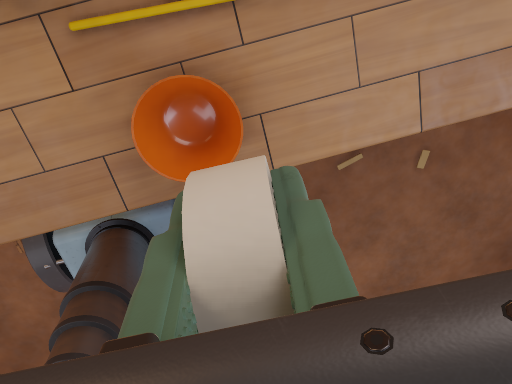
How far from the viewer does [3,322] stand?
1601 millimetres

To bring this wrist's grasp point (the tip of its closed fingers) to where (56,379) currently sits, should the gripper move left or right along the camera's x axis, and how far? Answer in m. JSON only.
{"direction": "left", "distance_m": 0.028}

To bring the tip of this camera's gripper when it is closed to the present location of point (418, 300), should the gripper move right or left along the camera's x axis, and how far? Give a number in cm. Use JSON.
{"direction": "right", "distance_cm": 3.1}

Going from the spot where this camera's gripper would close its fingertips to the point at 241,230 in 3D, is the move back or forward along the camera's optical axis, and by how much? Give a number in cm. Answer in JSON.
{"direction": "back", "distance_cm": 4.9}

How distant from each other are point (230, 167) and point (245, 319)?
0.159 ft

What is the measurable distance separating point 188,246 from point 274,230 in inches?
0.93

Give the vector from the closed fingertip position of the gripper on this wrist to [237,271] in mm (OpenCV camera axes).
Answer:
(1, 18, -52)

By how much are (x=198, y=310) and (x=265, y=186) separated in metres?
0.038

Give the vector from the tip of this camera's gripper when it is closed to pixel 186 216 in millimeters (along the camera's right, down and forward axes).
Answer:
(-14, 4, -43)

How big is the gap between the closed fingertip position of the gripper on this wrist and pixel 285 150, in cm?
40.2

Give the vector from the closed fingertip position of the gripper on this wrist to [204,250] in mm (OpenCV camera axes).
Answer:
(-8, 13, -49)

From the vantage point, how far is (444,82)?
52.8 centimetres

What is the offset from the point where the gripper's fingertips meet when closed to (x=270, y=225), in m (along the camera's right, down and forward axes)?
(0.009, 0.006, -0.050)

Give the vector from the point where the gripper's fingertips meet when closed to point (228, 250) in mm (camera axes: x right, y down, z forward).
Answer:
(-2, 13, -50)

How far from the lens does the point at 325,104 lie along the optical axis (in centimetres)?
52.4

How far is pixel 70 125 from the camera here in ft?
1.641

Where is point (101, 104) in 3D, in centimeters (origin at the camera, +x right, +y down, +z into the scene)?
(-19.7, -11.2, 49.3)

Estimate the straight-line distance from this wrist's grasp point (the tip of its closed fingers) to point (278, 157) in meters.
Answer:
0.403

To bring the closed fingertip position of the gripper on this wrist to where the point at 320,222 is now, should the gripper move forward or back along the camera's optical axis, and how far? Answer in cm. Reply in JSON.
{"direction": "back", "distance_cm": 4.5}

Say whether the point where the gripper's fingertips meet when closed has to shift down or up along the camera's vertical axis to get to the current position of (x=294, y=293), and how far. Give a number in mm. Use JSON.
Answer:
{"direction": "down", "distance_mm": 20}
